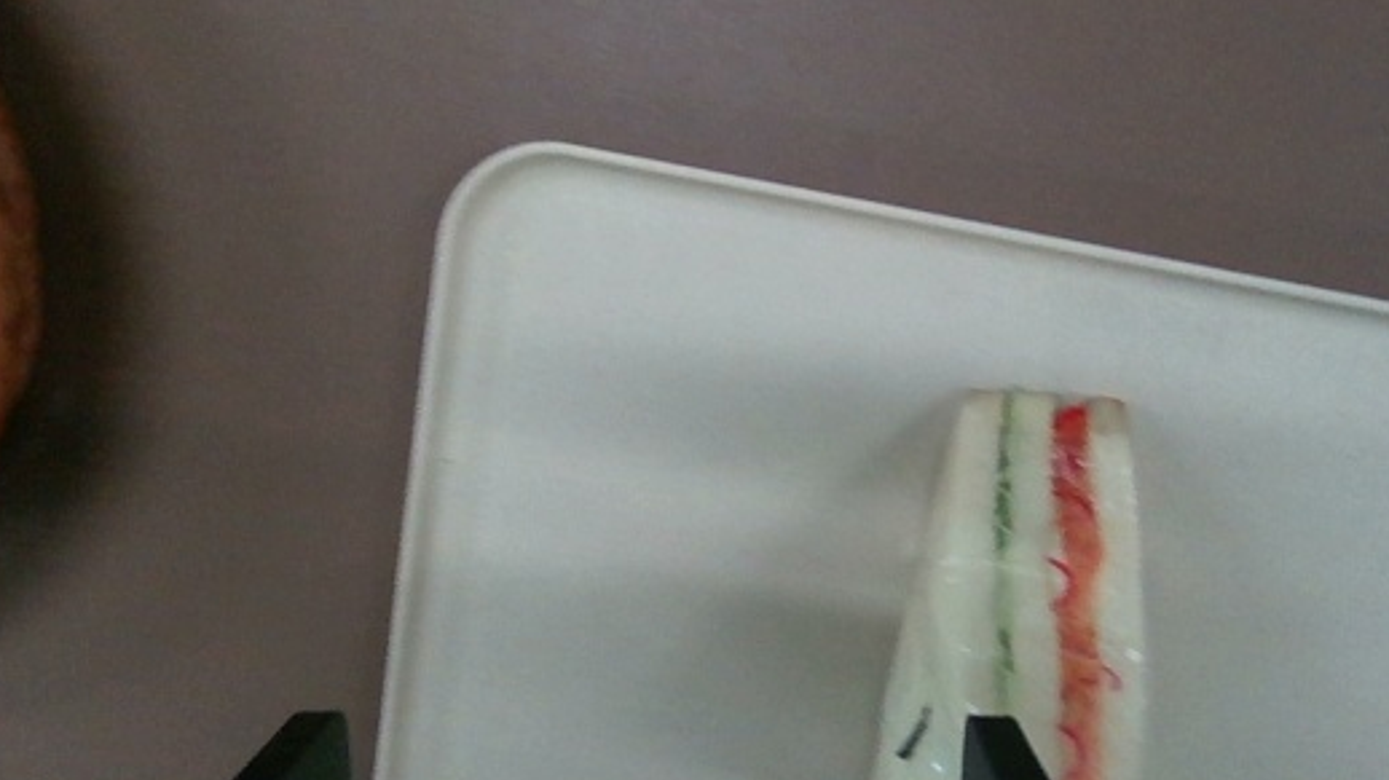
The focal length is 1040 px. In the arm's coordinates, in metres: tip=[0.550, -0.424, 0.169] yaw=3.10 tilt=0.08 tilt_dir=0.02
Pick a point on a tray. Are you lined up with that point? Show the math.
Tray: at (628, 542)
Spot straight below the gripper: (743, 474)
Offset right in the image ≈ -0.037 m
Offset up in the image ≈ -0.023 m
Image right, in the arm's axes = (cos(yaw), sin(yaw)) = (cos(3.10), sin(3.10)) = (-0.999, 0.042)
Image up, in the arm's axes = (-sin(yaw), cos(yaw)) = (-0.042, -0.999)
Move = offset right × image right + offset up × image up = -0.037 × (-0.999, 0.042) + (-0.023) × (-0.042, -0.999) = (0.038, 0.021) m
New position = tip + move = (0.550, -0.424) + (0.038, 0.021) = (0.588, -0.403) m
Length of the move = √(0.038² + 0.021²) = 0.043 m
Lined up (within 0.02 m)? 0.043 ≥ 0.02, so no
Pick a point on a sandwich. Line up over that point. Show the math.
Sandwich: at (1036, 599)
Spot straight below the gripper: (743, 474)
Offset right in the image ≈ 0.079 m
Offset up in the image ≈ -0.020 m
Image right, in the arm's axes = (cos(yaw), sin(yaw)) = (cos(3.10), sin(3.10)) = (-0.999, 0.042)
Image up, in the arm's axes = (-sin(yaw), cos(yaw)) = (-0.042, -0.999)
Move = offset right × image right + offset up × image up = 0.079 × (-0.999, 0.042) + (-0.020) × (-0.042, -0.999) = (-0.078, 0.023) m
New position = tip + move = (0.550, -0.424) + (-0.078, 0.023) = (0.472, -0.401) m
Length of the move = √((-0.078)² + 0.023²) = 0.081 m
Lined up before moving (within 0.02 m)? 0.081 ≥ 0.02, so no
